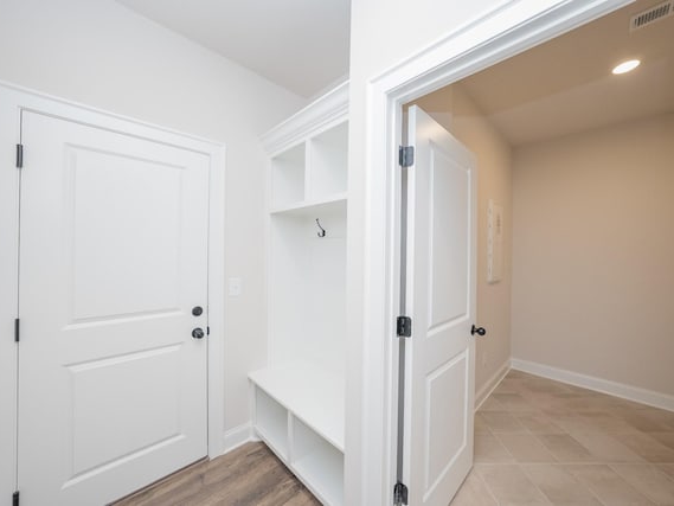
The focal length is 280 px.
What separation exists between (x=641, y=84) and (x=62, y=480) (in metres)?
4.48

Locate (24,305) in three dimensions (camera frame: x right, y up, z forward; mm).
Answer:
(-1455, -243, 1350)

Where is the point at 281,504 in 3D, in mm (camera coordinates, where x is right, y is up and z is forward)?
(-302, -1373, 1555)

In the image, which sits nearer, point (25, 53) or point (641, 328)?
point (25, 53)

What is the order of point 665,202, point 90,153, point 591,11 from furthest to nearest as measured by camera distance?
1. point 665,202
2. point 90,153
3. point 591,11

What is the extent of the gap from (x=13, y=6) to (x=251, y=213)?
1.43m

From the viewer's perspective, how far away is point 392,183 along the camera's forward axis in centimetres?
117

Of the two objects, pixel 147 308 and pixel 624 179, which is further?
pixel 624 179

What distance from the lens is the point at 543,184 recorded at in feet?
10.5

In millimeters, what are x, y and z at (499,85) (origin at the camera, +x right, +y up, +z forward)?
(1247, 1280, 2147)

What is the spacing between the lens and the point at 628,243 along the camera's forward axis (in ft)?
8.93

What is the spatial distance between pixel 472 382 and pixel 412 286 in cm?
97

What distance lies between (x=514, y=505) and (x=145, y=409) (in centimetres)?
215

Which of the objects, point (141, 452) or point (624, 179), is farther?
point (624, 179)

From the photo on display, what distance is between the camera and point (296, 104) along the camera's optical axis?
242cm

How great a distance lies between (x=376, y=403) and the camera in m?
1.17

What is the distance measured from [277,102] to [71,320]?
1965 mm

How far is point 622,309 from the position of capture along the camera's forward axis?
276cm

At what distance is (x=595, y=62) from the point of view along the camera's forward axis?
6.12ft

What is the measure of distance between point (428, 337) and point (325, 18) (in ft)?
6.11

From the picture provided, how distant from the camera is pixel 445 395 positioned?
1448 mm

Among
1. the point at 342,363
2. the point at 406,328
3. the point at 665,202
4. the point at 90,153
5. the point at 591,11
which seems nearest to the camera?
the point at 591,11

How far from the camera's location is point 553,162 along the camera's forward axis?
3137 millimetres
